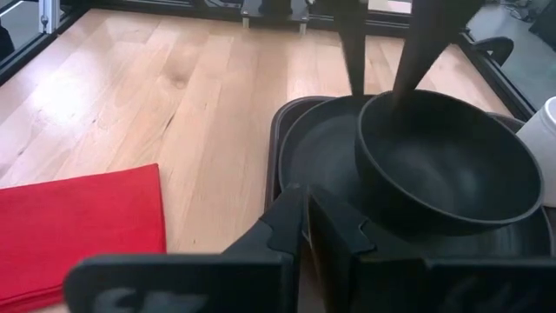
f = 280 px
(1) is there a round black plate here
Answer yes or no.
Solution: yes
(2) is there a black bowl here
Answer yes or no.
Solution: yes
